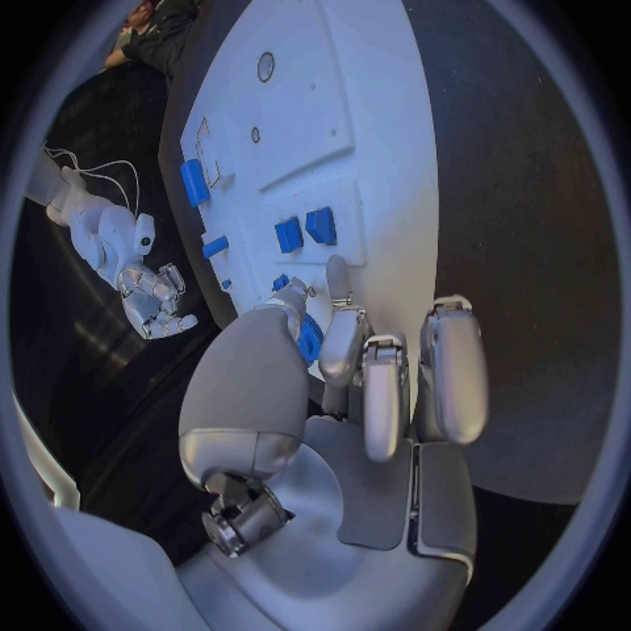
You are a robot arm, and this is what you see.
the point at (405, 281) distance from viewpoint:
11.7 cm.
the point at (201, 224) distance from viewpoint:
32.6 cm.
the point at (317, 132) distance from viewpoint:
9.8 cm.
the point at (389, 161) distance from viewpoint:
8.6 cm.
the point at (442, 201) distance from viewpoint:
8.0 cm.
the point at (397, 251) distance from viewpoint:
11.1 cm.
